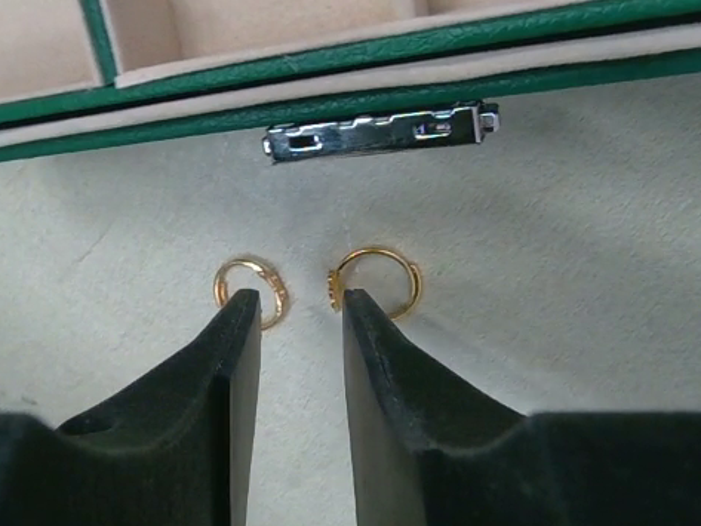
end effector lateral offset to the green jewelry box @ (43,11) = 4.9 cm left
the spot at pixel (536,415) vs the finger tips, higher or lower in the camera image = lower
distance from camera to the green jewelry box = 12.2 cm
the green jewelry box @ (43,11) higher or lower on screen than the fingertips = higher
